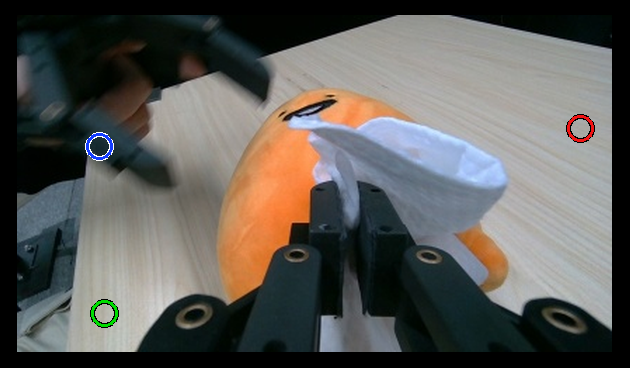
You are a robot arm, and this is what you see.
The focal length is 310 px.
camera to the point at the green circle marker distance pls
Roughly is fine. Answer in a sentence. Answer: The z-distance from the camera to the point at the green circle marker is 194 millimeters.
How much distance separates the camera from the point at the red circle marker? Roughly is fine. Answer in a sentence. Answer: Along the camera's viewing axis, the point at the red circle marker is 267 millimeters out.
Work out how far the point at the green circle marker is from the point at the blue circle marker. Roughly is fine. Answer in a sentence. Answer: Going straight from the point at the green circle marker to the point at the blue circle marker covers 135 millimeters.
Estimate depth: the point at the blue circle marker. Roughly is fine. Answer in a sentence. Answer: From the viewpoint of this photo, the point at the blue circle marker is 116 millimeters away.
